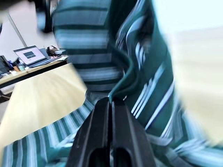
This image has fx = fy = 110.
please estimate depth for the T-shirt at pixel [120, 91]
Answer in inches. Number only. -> 3.9
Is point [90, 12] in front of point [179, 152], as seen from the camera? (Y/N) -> Y
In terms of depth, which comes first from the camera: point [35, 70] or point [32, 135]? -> point [32, 135]
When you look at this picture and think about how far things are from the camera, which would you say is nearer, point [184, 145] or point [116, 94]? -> point [116, 94]
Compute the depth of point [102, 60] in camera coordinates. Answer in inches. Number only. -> 4.6
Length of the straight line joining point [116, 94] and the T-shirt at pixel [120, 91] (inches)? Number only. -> 0.2
